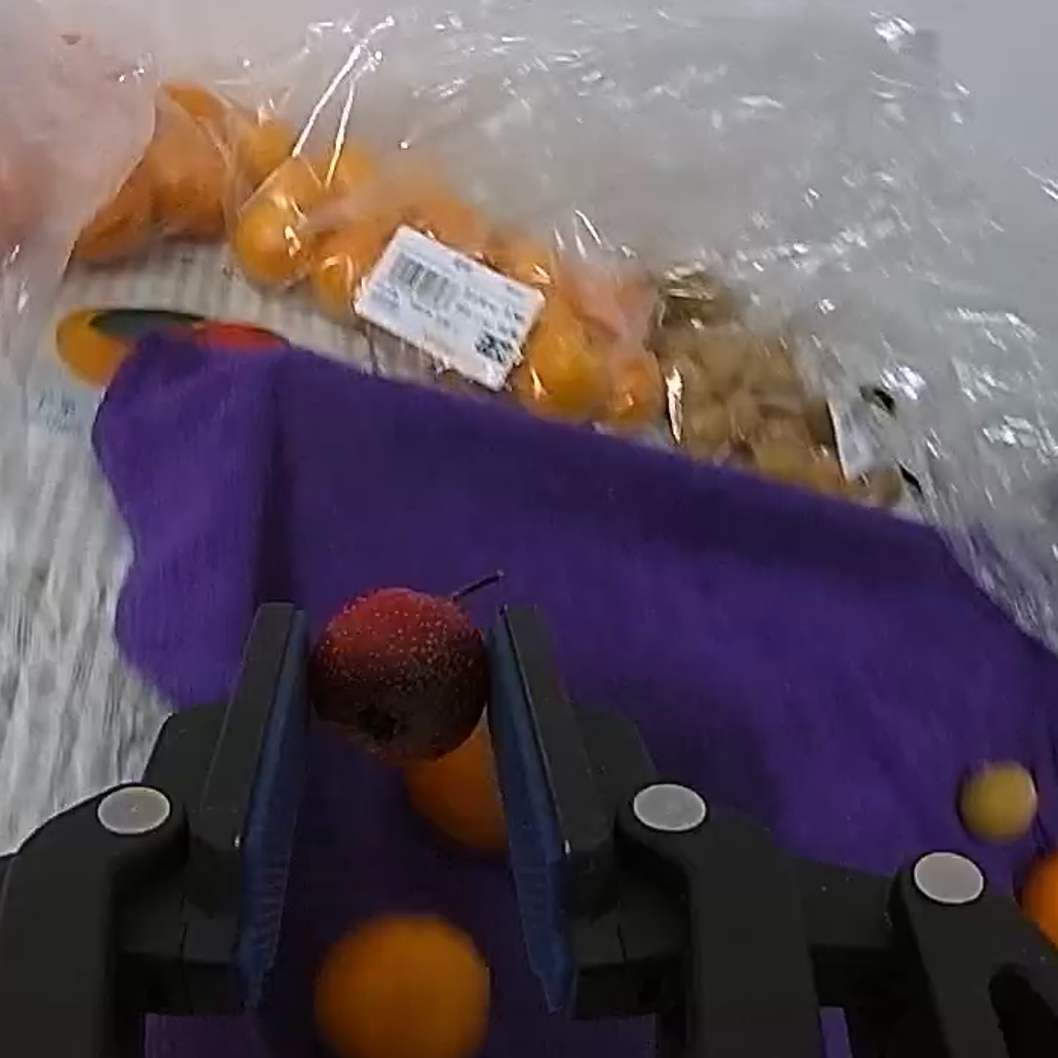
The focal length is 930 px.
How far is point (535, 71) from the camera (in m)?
0.334
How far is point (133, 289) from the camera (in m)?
0.308
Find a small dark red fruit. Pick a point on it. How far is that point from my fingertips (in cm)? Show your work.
Where the fingertips would meet: at (392, 638), depth: about 13.1 cm
Small dark red fruit: at (397, 666), depth: about 11.2 cm
Forward = object depth - fingertip depth = 11.2 - 13.1 = -1.9 cm
Right of the fingertips: about 0.1 cm
Down from the fingertips: about -0.1 cm
Distance = sqrt(forward^2 + right^2 + down^2) = sqrt((-1.9)^2 + 0.1^2 + (-0.1)^2) = 1.9 cm
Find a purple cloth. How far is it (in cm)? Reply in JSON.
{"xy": [801, 653], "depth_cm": 28.5}
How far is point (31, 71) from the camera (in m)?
0.257
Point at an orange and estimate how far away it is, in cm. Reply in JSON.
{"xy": [397, 1001], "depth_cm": 14.2}
